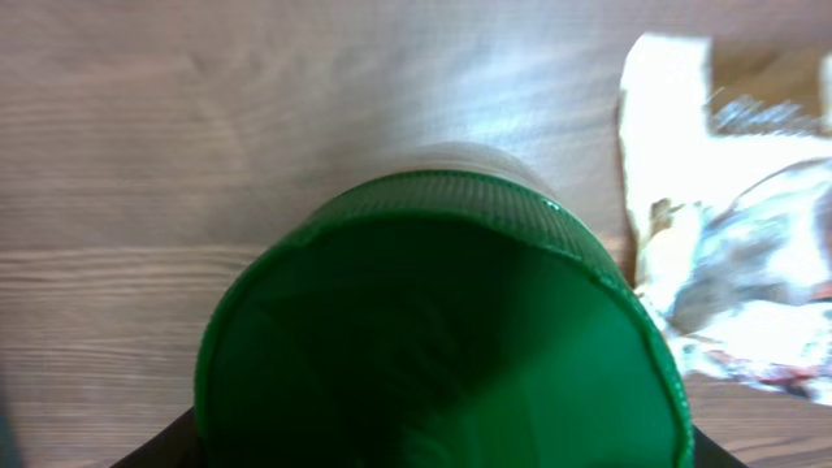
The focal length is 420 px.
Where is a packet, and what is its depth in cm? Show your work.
Position in the image: (726, 116)
Edges: (725, 43), (725, 377)
Size in pixels = 377 - 43 = 334 px
Real size ~ 21.5 cm
Distance = focal length * real size / size in pixels = 420 * 21.5 / 334 = 27.0 cm
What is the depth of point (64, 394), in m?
0.307
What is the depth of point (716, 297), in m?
0.271
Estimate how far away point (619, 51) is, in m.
0.267
